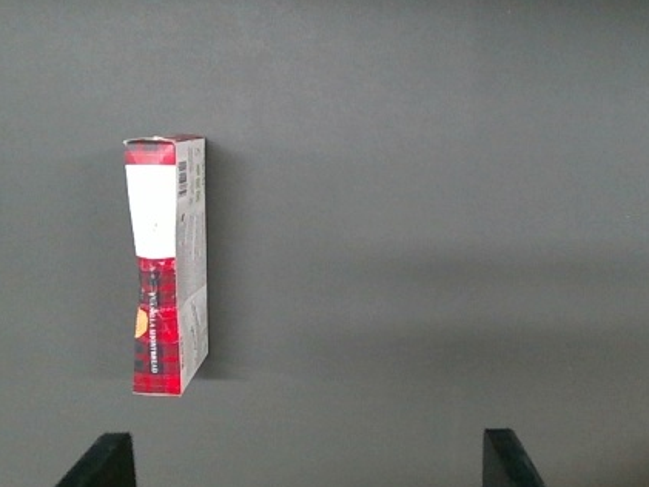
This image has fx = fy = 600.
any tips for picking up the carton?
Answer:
Grip gently across its narrow width, don't crush it
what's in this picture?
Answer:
A tall narrow carton with red plaid and white sides on a plain grey surface, with two dark gripper fingers at the bottom edge.
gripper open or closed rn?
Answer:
Open, fingers wide apart
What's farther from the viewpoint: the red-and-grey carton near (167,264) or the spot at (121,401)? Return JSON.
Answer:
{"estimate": "spot at (121,401)"}
